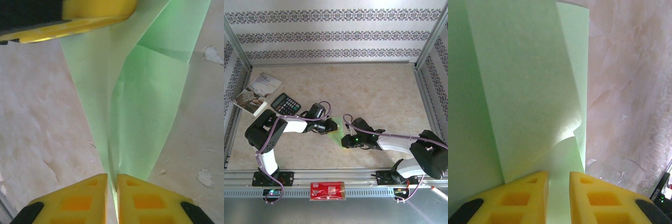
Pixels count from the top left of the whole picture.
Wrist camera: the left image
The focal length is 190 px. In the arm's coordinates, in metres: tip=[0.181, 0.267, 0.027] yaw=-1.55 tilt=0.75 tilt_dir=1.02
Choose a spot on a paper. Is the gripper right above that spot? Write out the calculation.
Paper: at (149, 101)
Spot straight below the gripper: (130, 172)
Error right in the picture ≈ 0.011 m
Error up in the picture ≈ 0.041 m
Picture right, in the arm's axes = (cos(yaw), sin(yaw)) = (cos(-1.55), sin(-1.55)) = (0.021, -1.000)
Picture up, in the arm's axes = (-sin(yaw), cos(yaw)) = (1.000, 0.021)
Move = error right × picture right + error up × picture up = 0.011 × (0.021, -1.000) + 0.041 × (1.000, 0.021) = (0.041, -0.010) m
Goal = tip + move = (0.181, 0.267) + (0.041, -0.010) = (0.222, 0.257) m
Distance to move = √(0.041² + (-0.010)²) = 0.042 m
Lined up (within 0.02 m)? 0.042 ≥ 0.02, so no
